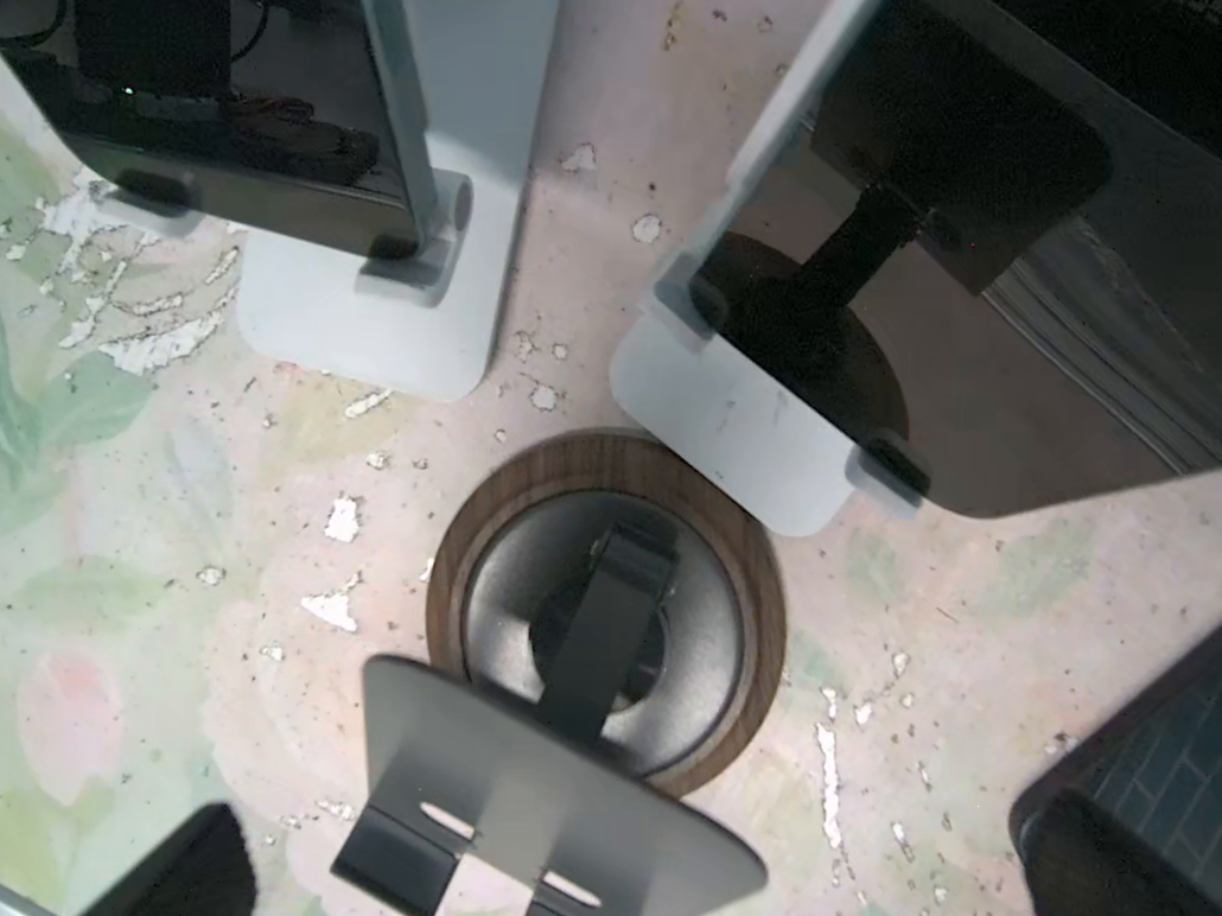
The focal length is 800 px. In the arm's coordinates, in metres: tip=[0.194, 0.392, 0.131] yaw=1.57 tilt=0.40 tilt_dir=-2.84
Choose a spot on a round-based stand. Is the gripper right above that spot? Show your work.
Round-based stand: pixel (590, 482)
Going straight down, the gripper lands at: (671, 574)
Offset right in the picture: about -0.021 m
Offset up in the picture: about 0.017 m
Picture right, in the arm's axes = (cos(yaw), sin(yaw)) = (cos(1.57), sin(1.57)) = (0.001, 1.000)
Picture up, in the arm's axes = (-sin(yaw), cos(yaw)) = (-1.000, 0.001)
Move = offset right * picture right + offset up * picture up = -0.021 * (0.001, 1.000) + 0.017 * (-1.000, 0.001) = (-0.017, -0.021) m
Target = tip + move = (0.194, 0.392) + (-0.017, -0.021) = (0.177, 0.371) m
Length of the move = sqrt((-0.017)^2 + (-0.021)^2) = 0.027 m
Lined up (within 0.02 m)? 0.027 >= 0.02, so no
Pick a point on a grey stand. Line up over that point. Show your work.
Grey stand: pixel (495, 783)
Going straight down, the gripper lands at: (671, 574)
Offset right in the picture: about -0.028 m
Offset up in the picture: about -0.021 m
Picture right, in the arm's axes = (cos(yaw), sin(yaw)) = (cos(1.57), sin(1.57)) = (0.001, 1.000)
Picture up, in the arm's axes = (-sin(yaw), cos(yaw)) = (-1.000, 0.001)
Move = offset right * picture right + offset up * picture up = -0.028 * (0.001, 1.000) + (-0.021) * (-1.000, 0.001) = (0.021, -0.028) m
Target = tip + move = (0.194, 0.392) + (0.021, -0.028) = (0.215, 0.364) m
Length of the move = sqrt(0.021^2 + (-0.028)^2) = 0.035 m
Lined up already (within 0.02 m)? 0.035 >= 0.02, so no
